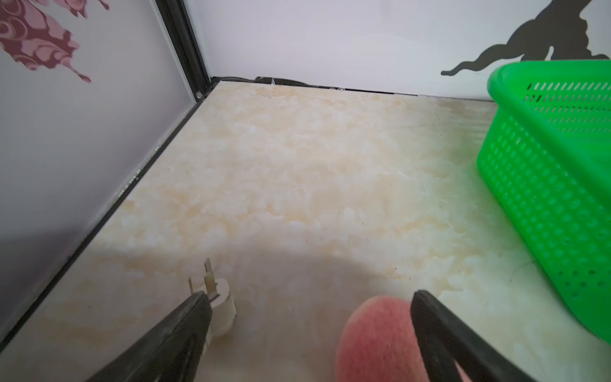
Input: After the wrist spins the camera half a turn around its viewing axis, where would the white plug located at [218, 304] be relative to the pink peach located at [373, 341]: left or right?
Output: Right.
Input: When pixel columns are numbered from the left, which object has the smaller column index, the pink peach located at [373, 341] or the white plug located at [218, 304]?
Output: The white plug.
